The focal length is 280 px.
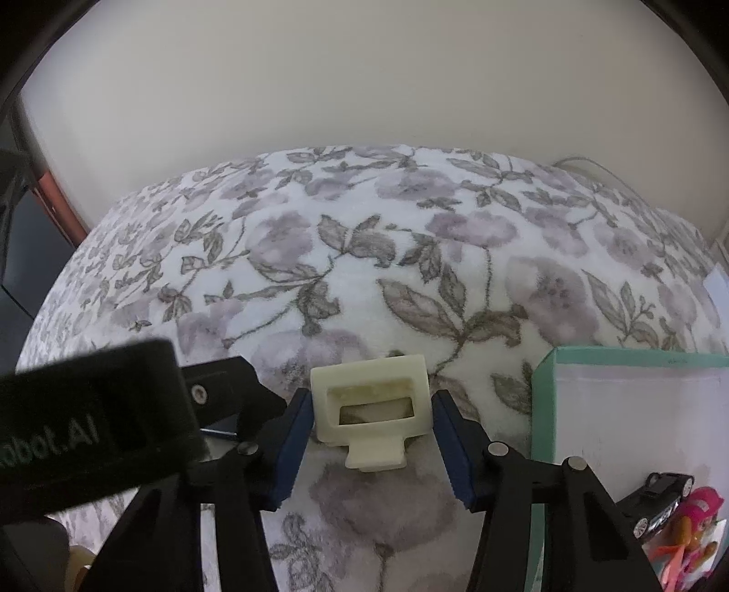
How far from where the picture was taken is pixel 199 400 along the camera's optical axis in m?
0.070

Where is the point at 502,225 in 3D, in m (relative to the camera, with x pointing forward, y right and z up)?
(0.196, 0.105, 0.076)

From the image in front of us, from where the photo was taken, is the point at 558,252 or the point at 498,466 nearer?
the point at 498,466

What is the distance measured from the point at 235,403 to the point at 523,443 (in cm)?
13.1

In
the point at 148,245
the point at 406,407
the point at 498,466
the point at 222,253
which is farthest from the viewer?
the point at 148,245

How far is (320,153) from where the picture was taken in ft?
1.019

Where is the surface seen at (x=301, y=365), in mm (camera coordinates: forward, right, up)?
(157, -39, -26)

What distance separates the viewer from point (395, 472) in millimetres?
120

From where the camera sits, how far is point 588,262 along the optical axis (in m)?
0.167

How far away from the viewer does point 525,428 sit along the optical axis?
0.120m

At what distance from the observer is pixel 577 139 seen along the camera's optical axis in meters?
0.222

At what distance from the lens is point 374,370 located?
118mm

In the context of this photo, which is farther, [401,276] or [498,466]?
[401,276]

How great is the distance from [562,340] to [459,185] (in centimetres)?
17.0

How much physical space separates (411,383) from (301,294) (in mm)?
101

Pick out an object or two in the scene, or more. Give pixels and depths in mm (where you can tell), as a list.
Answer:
- cream clip (372,408): 122 mm
- black toy car (661,501)
- pink toy (697,515)
- teal-edged box (638,401)

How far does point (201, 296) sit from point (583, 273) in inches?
11.77

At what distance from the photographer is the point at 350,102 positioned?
284 millimetres
